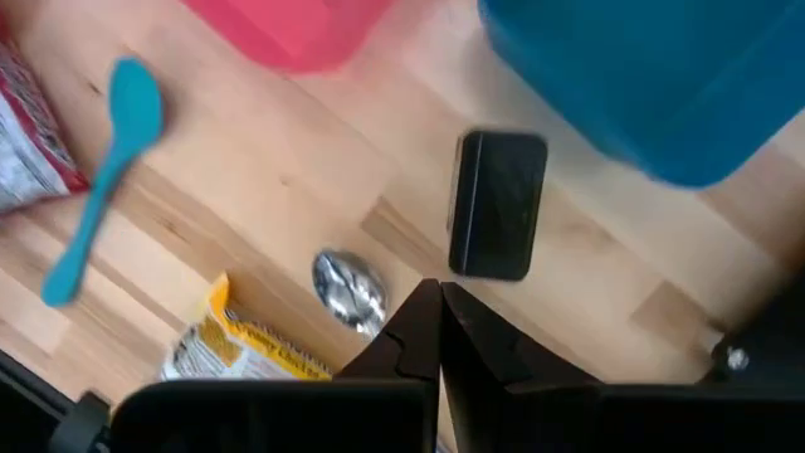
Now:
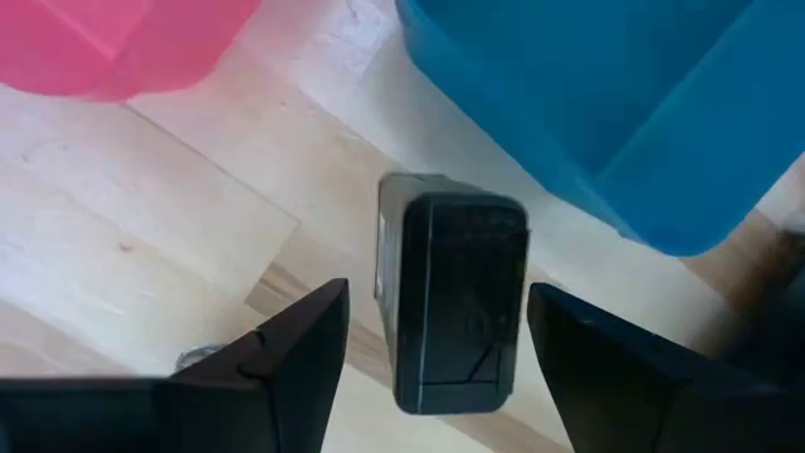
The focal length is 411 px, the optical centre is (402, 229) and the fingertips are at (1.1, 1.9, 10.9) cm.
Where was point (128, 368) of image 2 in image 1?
[282, 266]
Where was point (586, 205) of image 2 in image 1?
[623, 157]
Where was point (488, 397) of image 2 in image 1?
[512, 268]
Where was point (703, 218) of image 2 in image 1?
[714, 159]
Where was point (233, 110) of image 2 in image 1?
[360, 85]
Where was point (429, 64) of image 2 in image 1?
[504, 50]
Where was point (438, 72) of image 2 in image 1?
[508, 54]
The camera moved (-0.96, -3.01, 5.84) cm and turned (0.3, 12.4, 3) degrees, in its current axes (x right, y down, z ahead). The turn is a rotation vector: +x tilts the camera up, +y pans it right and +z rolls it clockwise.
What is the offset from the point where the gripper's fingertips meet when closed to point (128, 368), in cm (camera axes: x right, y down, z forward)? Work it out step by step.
In image 1: (282, 266)
Lens distortion: small
With the camera's turn undone = (282, 266) rotated by (-0.3, -12.4, -3) degrees = (180, 281)
Parallax in y = 281 - 368 = -87 px
Pixels from centre = 281 - 229 = 52 px
Depth = (focal length × move down - pixels from centre × move ahead) / parallax = (411 × (-3.01) - 52 × 5.84) / (-87) = (-1237.11 - 303.68) / (-87) = -1540.79 / (-87) = 17.7 cm
Right of the camera = (x - centre x) × depth / focal length = (128 - 402) × 17.7 / 411 = -11.8 cm
Down from the camera = (y - centre y) × depth / focal length = (368 - 229) × 17.7 / 411 = 6.0 cm
Offset = (right, down, depth) - fingertips = (-11.8, 6.0, 17.7) - (1.1, 1.9, 10.9) = (-12.9, 4.1, 6.8) cm
If I closed now, would that point be between the fingertips? no
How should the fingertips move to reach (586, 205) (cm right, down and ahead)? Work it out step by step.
In image 1: (623, 157)
Lens distortion: small
With the camera's turn undone = (623, 157) rotated by (-0.3, -12.4, -3) degrees = (515, 157)
Parallax in x = 515 - 586 = -71 px
Pixels from centre = 515 - 402 = 113 px
Depth = (focal length × move right - pixels from centre × move ahead) / parallax = (411 × (-0.96) - 113 × 5.84) / (-71) = (-394.56 - 659.92) / (-71) = -1054.48 / (-71) = 14.9 cm
Right of the camera = (x - centre x) × depth / focal length = (586 - 402) × 14.9 / 411 = 6.7 cm
Down from the camera = (y - centre y) × depth / focal length = (205 - 229) × 14.9 / 411 = -0.9 cm
Offset = (right, down, depth) - fingertips = (6.7, -0.9, 14.9) - (1.1, 1.9, 10.9) = (5.6, -2.8, 4.0) cm
If I closed now, would that point be between the fingertips? no
